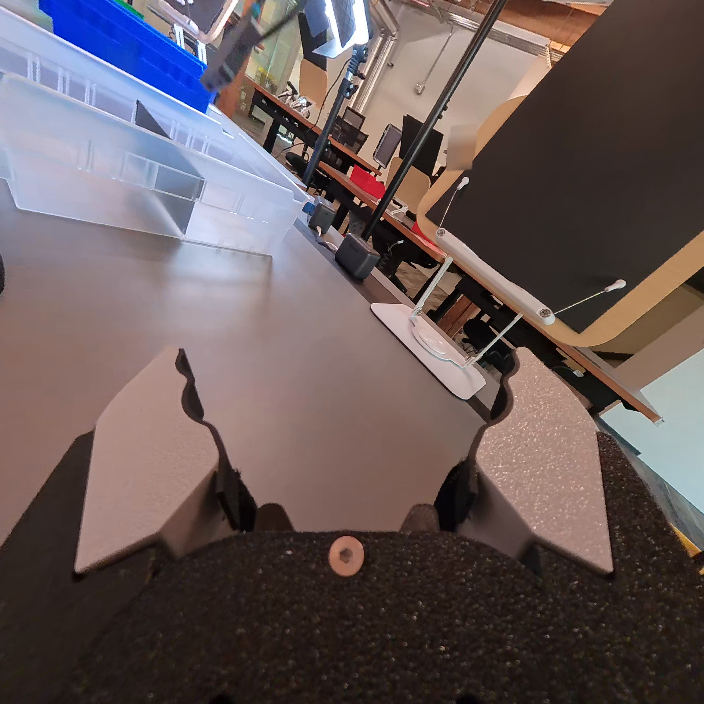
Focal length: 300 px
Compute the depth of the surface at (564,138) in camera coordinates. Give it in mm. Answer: 405 millimeters
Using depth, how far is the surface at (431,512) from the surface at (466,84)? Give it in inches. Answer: 230.3 inches
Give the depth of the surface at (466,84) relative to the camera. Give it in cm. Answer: 418.5 centimeters
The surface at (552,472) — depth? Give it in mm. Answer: 69 millimeters
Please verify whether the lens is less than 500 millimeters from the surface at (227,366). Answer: yes
